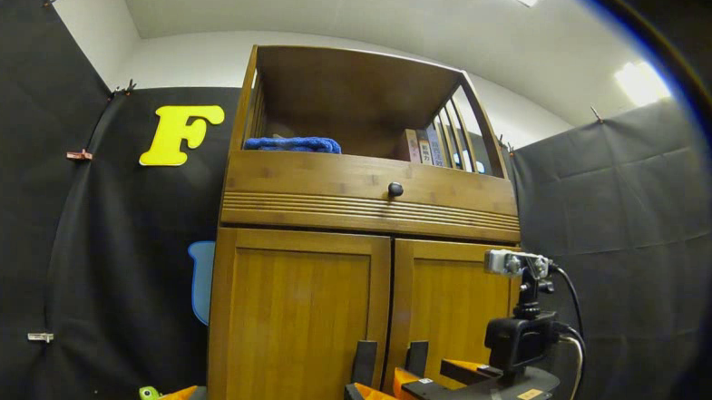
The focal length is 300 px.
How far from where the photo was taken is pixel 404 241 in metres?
0.475

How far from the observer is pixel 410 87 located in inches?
33.26

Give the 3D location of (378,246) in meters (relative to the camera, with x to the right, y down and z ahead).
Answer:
(0.038, 0.083, 0.466)

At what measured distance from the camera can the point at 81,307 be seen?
20.46 inches

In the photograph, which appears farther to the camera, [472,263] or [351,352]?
[472,263]

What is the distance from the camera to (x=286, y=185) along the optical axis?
0.469 meters

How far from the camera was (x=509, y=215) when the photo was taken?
54.1 cm

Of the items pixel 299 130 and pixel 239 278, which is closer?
pixel 239 278

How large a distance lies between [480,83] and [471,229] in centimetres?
183.1

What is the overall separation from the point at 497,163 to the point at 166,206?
3.078 ft

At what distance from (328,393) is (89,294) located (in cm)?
80.5

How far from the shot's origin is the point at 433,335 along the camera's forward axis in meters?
0.439

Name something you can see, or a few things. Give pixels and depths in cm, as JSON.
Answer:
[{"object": "brown wooden shoe cabinet", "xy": [365, 193], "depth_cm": 49.1}, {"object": "handles", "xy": [414, 357], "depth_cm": 39.5}, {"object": "blue cloth", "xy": [291, 145], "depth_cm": 55.0}, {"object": "small green toy", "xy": [146, 394], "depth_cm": 33.8}]

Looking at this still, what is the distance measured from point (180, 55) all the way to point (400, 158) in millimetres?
1360

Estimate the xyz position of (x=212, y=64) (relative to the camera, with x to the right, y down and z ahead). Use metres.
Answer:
(-0.652, -0.832, 1.223)

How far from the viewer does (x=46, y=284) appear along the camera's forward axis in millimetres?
450

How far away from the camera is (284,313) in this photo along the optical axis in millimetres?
396
